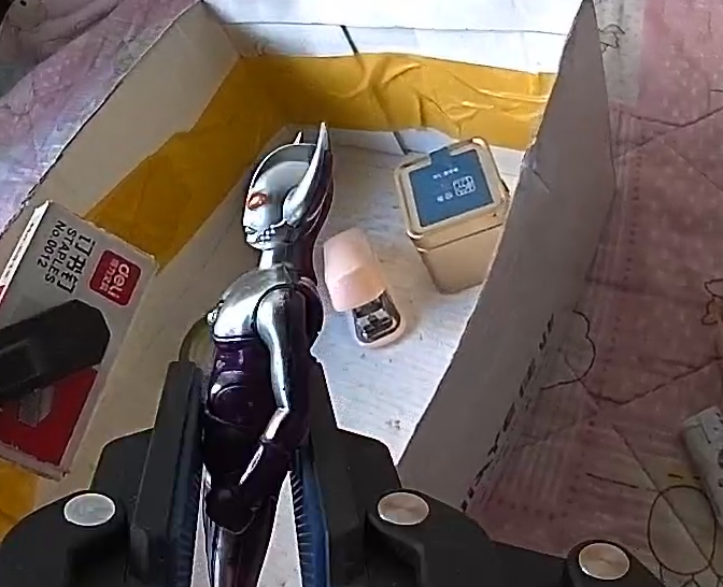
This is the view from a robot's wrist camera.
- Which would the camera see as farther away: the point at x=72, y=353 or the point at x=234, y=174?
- The point at x=234, y=174
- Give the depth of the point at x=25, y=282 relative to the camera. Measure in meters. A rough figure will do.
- ~0.16 m
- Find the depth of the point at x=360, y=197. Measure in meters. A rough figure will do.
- ~0.38 m
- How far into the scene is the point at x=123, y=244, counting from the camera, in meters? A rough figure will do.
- ~0.19 m
